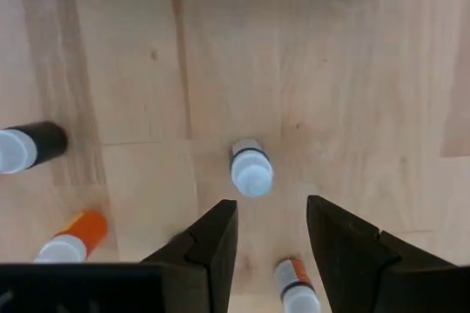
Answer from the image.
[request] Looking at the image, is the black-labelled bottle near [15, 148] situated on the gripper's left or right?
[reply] Left
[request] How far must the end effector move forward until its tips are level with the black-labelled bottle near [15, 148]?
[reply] Roughly 0.007 m
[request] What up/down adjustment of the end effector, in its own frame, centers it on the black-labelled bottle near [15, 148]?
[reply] Up 0.021 m
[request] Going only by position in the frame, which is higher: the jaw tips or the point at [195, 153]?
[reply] The point at [195, 153]
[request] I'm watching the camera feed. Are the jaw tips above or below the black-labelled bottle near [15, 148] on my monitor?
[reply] Below
